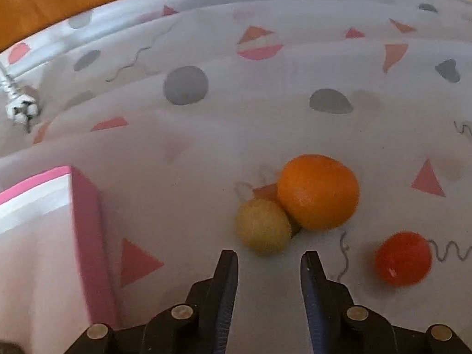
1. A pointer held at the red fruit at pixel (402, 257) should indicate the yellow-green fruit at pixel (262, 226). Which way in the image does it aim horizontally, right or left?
left
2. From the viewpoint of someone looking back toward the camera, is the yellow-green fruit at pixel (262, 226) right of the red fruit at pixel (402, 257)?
yes
